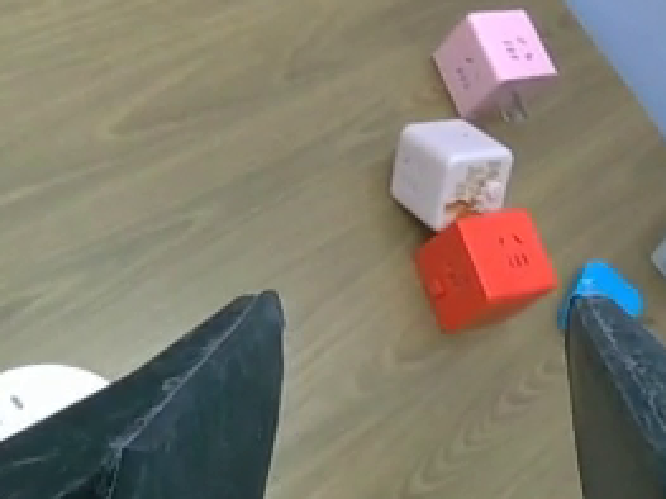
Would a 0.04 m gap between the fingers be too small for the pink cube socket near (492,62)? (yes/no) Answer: yes
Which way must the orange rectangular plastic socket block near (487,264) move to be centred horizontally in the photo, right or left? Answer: left
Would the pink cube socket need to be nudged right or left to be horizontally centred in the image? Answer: left
